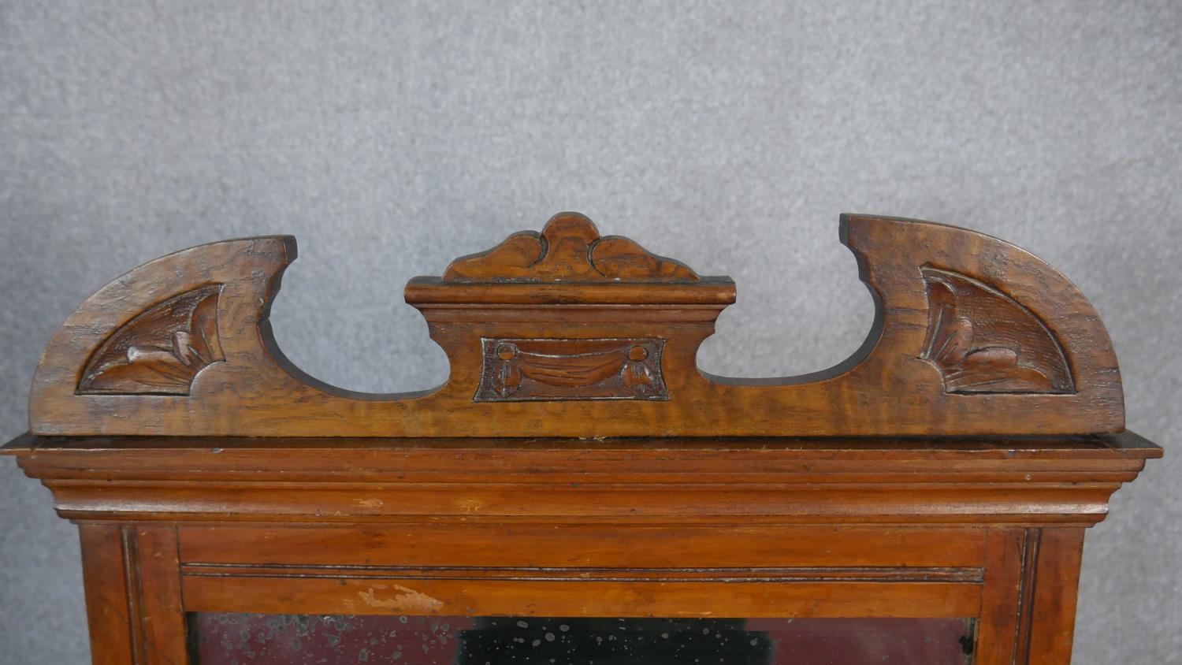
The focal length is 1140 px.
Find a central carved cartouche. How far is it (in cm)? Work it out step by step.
Position in the image: (566, 258)
Opposite edges: (455, 260), (696, 274)
Span in the image = √((696 - 455)² + (274 - 260)²) = 241 px
Physical span ≈ 17.8 cm
Distance from the camera = focal length × physical span / span in the image = 1140 × 17.8 / 241 = 84.2 cm
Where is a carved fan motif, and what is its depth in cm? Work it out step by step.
Position in the image: (988, 340)
Opposite edges: (921, 271), (1068, 392)
Span in the image = √((1068 - 921)² + (392 - 271)²) = 190 px
Physical span ≈ 14.4 cm
Distance from the camera = focal length × physical span / span in the image = 1140 × 14.4 / 190 = 86.4 cm
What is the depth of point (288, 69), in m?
1.09
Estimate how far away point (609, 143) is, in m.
1.11
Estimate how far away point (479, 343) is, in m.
0.86
